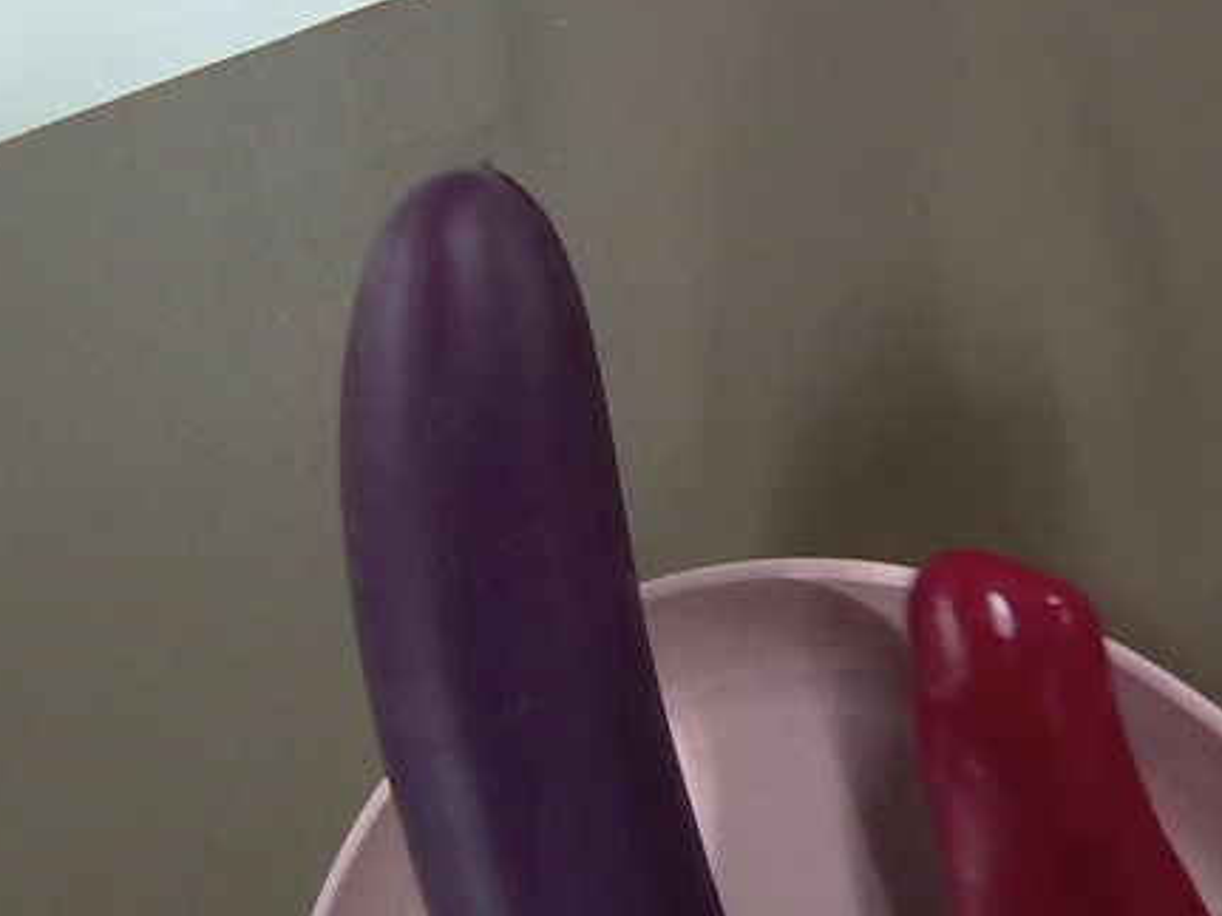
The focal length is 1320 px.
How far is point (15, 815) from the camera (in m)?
0.297
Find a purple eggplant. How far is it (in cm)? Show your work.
Pixel: (520, 721)
Opposite edges: (354, 623), (631, 559)
Size in pixels = sqrt((631 - 354)**2 + (623 - 559)**2) = 284 px
Physical size ~ 3.9 cm
Depth = focal length * physical size / size in pixels = 1320 * 3.9 / 284 = 18.1 cm
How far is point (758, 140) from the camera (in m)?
0.253
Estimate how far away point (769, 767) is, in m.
0.230
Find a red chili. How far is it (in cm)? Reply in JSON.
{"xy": [1061, 863], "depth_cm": 18.9}
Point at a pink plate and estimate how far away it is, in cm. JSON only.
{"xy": [778, 650], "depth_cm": 22.4}
